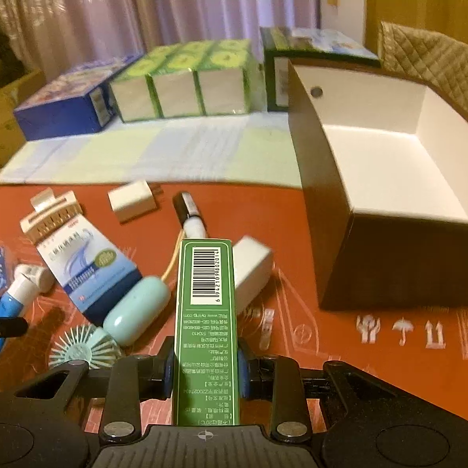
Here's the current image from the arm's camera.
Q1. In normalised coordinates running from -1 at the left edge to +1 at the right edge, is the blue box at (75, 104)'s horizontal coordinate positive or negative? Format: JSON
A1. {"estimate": "negative"}

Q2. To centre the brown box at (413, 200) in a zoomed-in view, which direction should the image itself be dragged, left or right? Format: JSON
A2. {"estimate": "left"}

